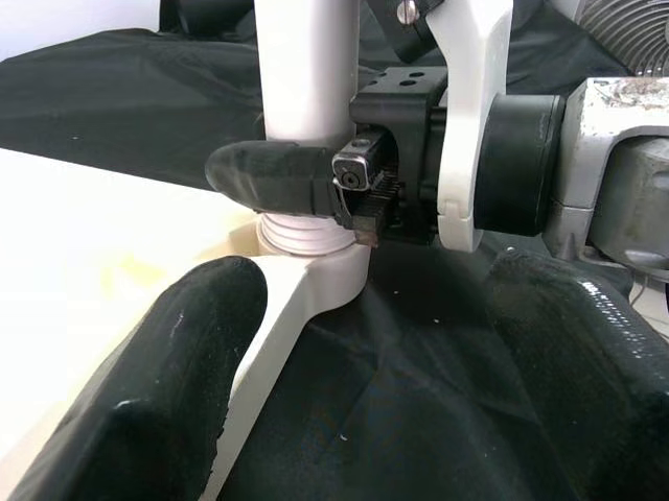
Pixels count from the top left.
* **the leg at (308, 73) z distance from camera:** 0.141 m
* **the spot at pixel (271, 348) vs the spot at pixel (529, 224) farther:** The spot at pixel (271, 348)
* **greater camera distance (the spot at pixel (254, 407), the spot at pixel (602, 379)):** The spot at pixel (254, 407)
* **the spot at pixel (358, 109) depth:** 0.138 m
